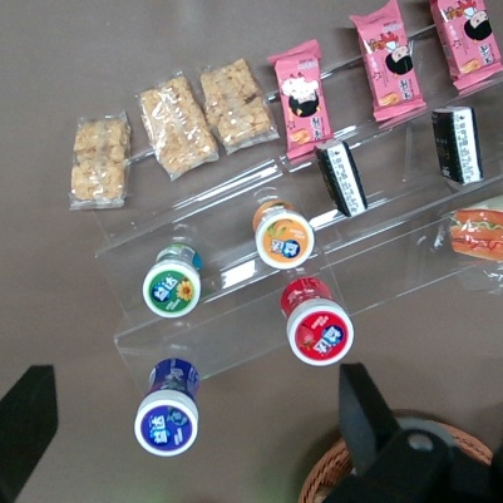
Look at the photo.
In the left-right direction, the blue-lidded bottle is displaced from the claw by 48 millimeters left.
In the left-right direction, the green gum is displaced from the claw by 49 millimeters left.
Counting only the direction the gripper points, the blue-lidded bottle is ahead of the jaw tips by 240 millimeters.
The gripper-frame vertical offset from the gripper line to the blue-lidded bottle comes out to 164 millimeters down.
From the look of it, the green gum is 462 millimeters from the camera.
